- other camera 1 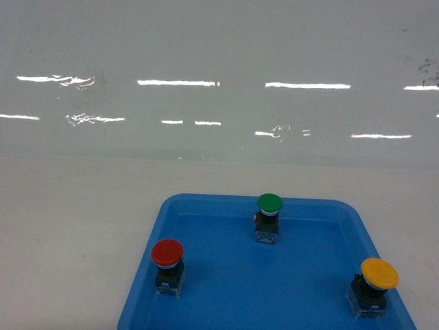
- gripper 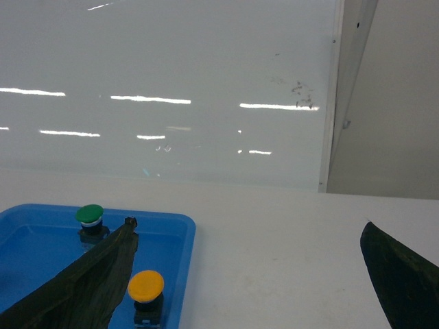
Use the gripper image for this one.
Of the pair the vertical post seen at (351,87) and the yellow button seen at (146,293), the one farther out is the vertical post.
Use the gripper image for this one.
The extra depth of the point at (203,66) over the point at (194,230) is 16.0 centimetres.
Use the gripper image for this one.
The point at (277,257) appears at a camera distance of 44.8 centimetres.
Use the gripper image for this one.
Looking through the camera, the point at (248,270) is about 42.1 centimetres away.
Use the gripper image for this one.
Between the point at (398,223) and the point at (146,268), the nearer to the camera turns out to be the point at (146,268).
